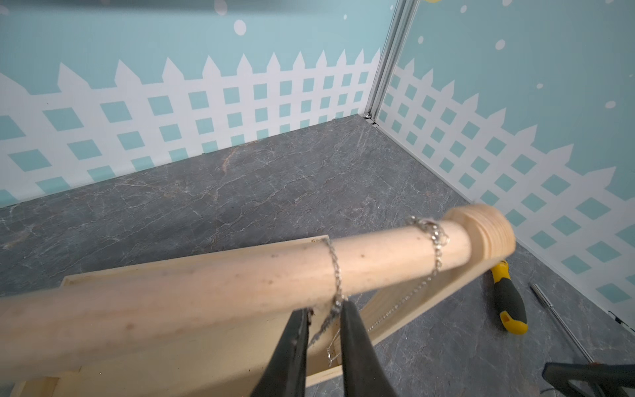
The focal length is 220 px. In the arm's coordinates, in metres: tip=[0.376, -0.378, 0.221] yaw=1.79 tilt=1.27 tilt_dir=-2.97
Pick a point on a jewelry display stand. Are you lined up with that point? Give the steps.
Jewelry display stand: pixel (173, 327)
Where the gripper would land if lowered straight down: (320, 317)
Gap right in the picture ~ -0.042 m
Gap up in the picture ~ -0.015 m
Picture right, in the arm's axes = (cos(yaw), sin(yaw)) = (cos(1.79), sin(1.79)) = (-0.217, 0.976)
Picture up, in the arm's axes = (-sin(yaw), cos(yaw)) = (-0.976, -0.217)
Move = gap right * picture right + gap up * picture up = -0.042 * (-0.217, 0.976) + (-0.015) * (-0.976, -0.217) = (0.024, -0.038) m
New position = tip + move = (0.376, -0.378) + (0.024, -0.038) = (0.400, -0.416) m
Distance to move = sqrt(0.024**2 + (-0.038)**2) = 0.045 m
Lined up (within 0.02 m)? 0.045 >= 0.02, so no
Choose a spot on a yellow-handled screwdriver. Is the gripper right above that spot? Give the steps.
Yellow-handled screwdriver: pixel (508, 299)
Where the gripper would land if lowered straight down: (320, 317)
Gap right in the picture ~ 0.302 m
Gap up in the picture ~ 0.095 m
Picture right, in the arm's axes = (cos(yaw), sin(yaw)) = (cos(1.79), sin(1.79)) = (-0.217, 0.976)
Picture up, in the arm's axes = (-sin(yaw), cos(yaw)) = (-0.976, -0.217)
Move = gap right * picture right + gap up * picture up = 0.302 * (-0.217, 0.976) + 0.095 * (-0.976, -0.217) = (-0.158, 0.274) m
New position = tip + move = (0.376, -0.378) + (-0.158, 0.274) = (0.218, -0.104) m
Distance to move = sqrt((-0.158)**2 + 0.274**2) = 0.316 m
Lined up (within 0.02 m)? 0.316 >= 0.02, so no
